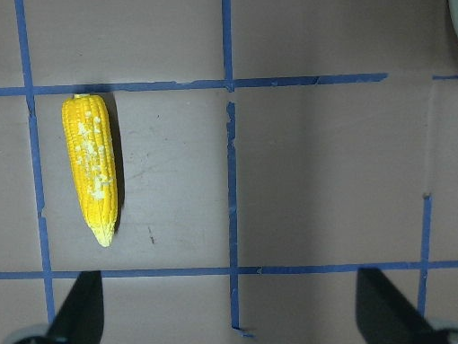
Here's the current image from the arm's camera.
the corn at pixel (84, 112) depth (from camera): 451 millimeters.
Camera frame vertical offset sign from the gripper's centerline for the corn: Up.
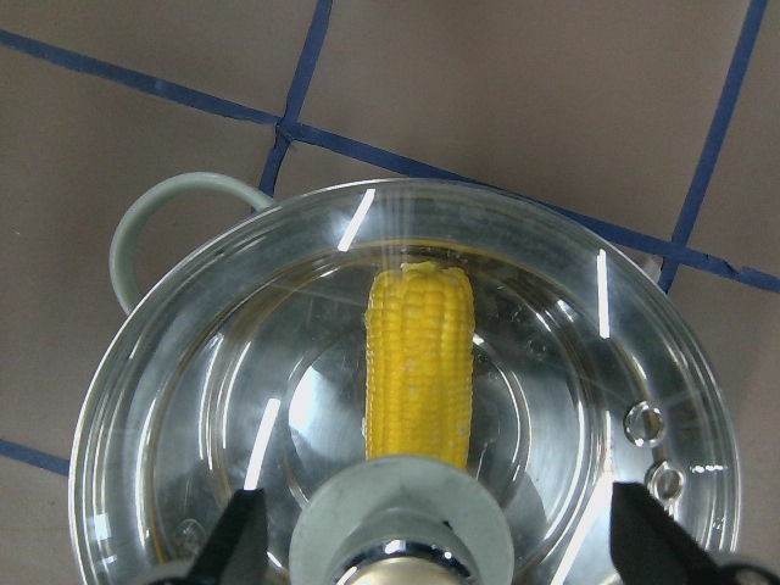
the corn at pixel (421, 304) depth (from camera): 242 millimeters.
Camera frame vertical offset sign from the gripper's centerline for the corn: Up.
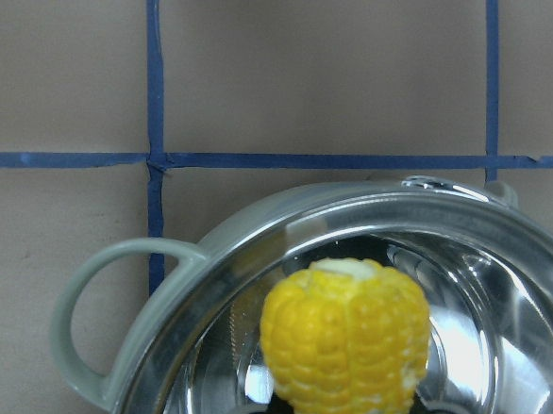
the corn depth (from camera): 111 millimeters.
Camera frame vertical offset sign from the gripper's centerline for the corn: Up.
